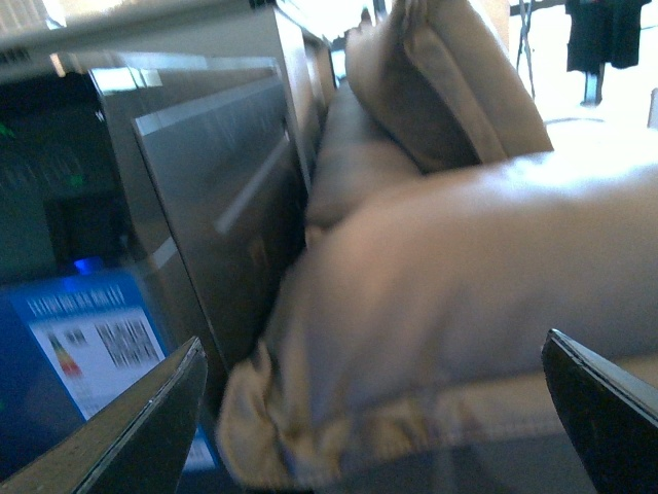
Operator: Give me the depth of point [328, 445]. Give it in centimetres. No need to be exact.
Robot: Approximately 22 cm
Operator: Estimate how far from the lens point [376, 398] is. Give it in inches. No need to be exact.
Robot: Approximately 9 in
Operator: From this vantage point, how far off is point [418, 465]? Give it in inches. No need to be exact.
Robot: Approximately 9 in
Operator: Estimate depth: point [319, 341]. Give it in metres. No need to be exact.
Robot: Approximately 0.24 m
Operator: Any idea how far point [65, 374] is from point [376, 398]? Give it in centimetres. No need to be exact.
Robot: Approximately 18 cm
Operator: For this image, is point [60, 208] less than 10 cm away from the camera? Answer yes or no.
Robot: No
